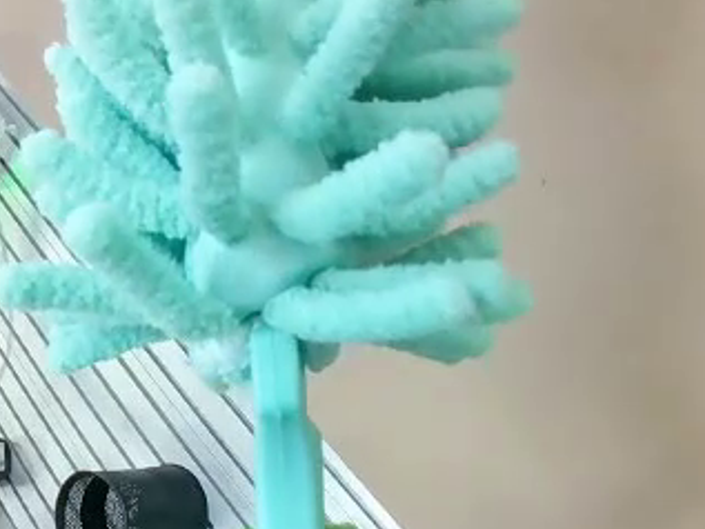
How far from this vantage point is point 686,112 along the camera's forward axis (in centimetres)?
35.3

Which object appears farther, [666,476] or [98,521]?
[98,521]

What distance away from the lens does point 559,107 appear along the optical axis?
15.16 inches

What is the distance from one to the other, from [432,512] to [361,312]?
29.0 cm

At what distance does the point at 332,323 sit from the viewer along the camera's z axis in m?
0.122

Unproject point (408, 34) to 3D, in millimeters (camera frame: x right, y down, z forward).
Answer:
(10, -39, 133)

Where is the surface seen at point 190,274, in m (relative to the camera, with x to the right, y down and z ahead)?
(-0.025, 0.001, 0.122)

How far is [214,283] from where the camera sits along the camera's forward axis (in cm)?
12.1

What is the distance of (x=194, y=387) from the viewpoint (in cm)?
65.3

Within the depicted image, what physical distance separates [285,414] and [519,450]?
0.275 meters

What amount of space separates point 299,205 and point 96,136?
0.036m

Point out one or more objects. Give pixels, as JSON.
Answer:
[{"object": "black mesh cup", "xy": [130, 514]}]

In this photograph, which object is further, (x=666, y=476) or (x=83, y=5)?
(x=666, y=476)

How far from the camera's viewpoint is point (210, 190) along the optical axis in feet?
0.368

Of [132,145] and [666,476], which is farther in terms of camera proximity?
[666,476]

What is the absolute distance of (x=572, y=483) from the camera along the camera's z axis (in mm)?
353

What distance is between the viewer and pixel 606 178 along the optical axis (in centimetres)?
36.8
